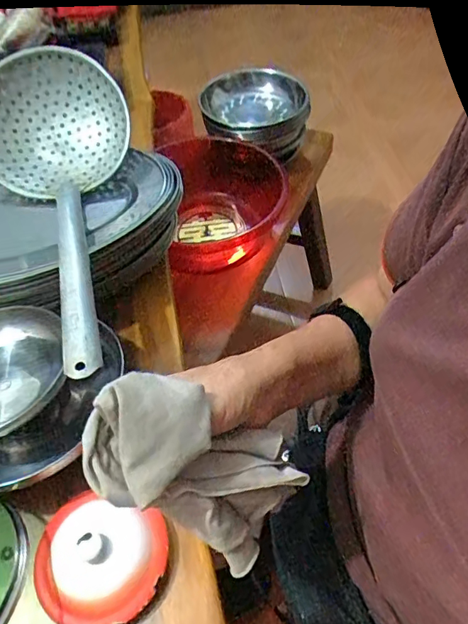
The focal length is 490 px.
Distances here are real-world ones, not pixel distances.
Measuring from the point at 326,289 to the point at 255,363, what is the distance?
117.8cm

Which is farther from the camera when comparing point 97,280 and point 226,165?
point 226,165

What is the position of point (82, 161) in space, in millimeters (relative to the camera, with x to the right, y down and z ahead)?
(-182, -180, 586)

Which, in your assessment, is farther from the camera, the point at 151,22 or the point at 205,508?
the point at 151,22

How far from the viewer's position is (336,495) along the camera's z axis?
0.471 metres

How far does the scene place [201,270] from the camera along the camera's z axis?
86.4 centimetres

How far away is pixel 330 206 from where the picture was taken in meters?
1.790

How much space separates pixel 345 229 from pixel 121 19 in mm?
1107

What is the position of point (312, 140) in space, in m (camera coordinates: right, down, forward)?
(0.183, -0.396, 1.133)

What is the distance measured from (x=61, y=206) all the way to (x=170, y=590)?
1.282 ft

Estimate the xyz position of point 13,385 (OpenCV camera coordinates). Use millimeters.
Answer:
(-201, 67, 447)

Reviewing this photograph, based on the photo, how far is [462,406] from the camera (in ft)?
0.867

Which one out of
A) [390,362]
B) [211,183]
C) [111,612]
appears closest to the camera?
[390,362]

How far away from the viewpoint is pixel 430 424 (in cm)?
28.5

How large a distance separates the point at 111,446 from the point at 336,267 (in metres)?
1.665

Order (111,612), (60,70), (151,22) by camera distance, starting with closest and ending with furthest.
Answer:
(111,612) < (60,70) < (151,22)

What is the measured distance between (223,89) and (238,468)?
1.004 m

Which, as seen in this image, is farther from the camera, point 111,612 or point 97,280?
point 97,280

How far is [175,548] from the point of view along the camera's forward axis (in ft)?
1.272

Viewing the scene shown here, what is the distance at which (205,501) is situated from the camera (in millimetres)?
301

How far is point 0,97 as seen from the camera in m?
0.563

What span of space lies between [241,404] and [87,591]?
192 mm

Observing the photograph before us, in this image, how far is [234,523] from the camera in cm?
31.5
